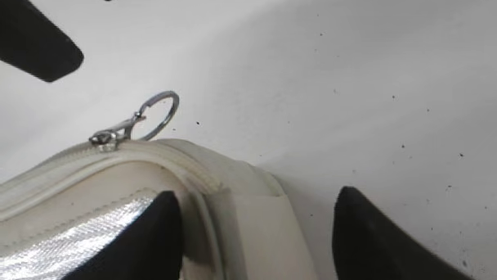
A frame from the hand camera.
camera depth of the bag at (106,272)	7.7 cm
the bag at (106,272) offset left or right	left by 3.0 cm
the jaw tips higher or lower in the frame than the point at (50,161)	lower
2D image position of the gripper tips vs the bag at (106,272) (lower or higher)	higher
